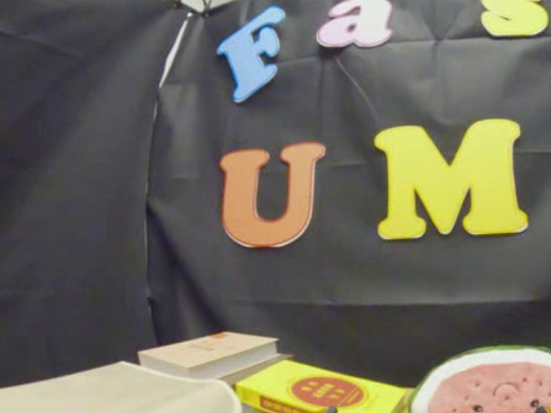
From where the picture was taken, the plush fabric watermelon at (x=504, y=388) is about 18.1 inches away.
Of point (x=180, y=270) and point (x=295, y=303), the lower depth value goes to point (x=295, y=303).
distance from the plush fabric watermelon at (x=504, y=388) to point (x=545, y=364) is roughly 3.0 inches
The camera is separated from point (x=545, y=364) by 17.3 inches.
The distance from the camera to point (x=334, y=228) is 39.3 inches.
